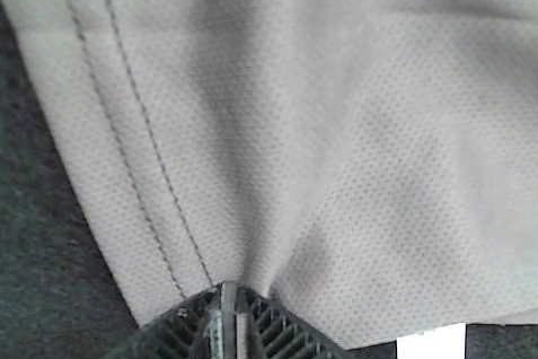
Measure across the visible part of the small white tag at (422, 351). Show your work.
Physical size ≈ 2.5 cm
Edges: (396, 351), (464, 353)
Apparent size = √((464 - 396)² + (353 - 351)²) = 68 px
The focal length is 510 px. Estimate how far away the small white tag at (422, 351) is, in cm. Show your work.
Depth = focal length × physical size / apparent size = 510 × 2.5 / 68 = 18.8 cm
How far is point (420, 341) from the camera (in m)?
0.19
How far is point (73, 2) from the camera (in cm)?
13.7
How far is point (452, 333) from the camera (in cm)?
19.0
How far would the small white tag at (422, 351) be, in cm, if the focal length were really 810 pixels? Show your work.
Depth = focal length × physical size / apparent size = 810 × 2.5 / 68 = 29.8 cm
